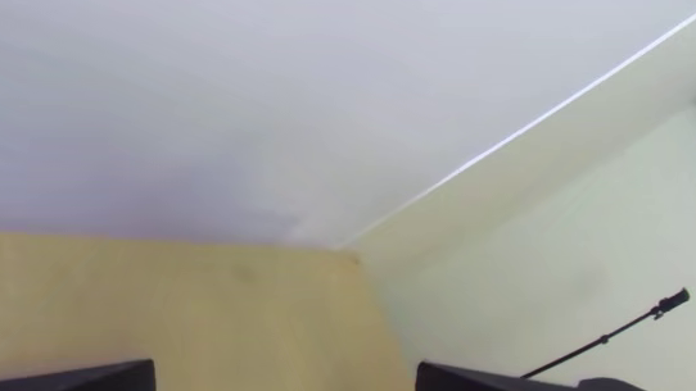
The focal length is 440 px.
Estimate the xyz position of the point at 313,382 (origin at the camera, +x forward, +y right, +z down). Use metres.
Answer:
(0.491, -0.037, 0.221)

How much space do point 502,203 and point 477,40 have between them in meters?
1.040

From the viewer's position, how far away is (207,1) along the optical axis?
350 mm

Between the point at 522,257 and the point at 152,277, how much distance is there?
5.709 feet

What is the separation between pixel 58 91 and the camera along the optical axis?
1.099 feet

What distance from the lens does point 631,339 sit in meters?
1.562

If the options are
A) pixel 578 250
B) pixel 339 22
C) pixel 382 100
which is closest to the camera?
pixel 339 22

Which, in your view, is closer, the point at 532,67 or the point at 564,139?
the point at 532,67

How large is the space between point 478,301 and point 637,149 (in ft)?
3.311

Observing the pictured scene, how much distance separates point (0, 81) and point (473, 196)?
3.919ft

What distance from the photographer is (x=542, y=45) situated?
0.666 m

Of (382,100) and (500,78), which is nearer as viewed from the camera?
(382,100)

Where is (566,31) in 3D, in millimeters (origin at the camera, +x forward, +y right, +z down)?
(654, 377, -288)

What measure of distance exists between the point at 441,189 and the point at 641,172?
3.869 ft

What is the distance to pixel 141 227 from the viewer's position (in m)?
0.606

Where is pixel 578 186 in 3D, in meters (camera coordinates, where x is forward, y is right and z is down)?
(1.739, 1.001, -0.070)

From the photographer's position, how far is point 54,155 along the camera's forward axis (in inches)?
15.47

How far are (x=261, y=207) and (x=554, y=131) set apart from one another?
775mm

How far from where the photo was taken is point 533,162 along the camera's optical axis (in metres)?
1.214

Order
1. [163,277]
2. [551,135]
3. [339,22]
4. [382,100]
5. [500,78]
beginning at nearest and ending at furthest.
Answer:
1. [163,277]
2. [339,22]
3. [382,100]
4. [500,78]
5. [551,135]

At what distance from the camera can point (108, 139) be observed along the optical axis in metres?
0.423

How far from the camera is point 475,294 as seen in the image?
6.260 ft

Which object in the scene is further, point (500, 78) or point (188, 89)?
point (500, 78)
